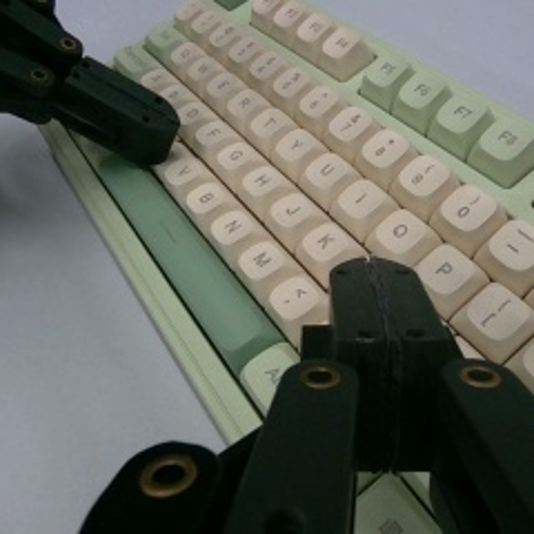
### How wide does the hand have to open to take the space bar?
0.6 inches.

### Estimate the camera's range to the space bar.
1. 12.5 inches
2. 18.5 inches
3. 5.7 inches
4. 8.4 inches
3

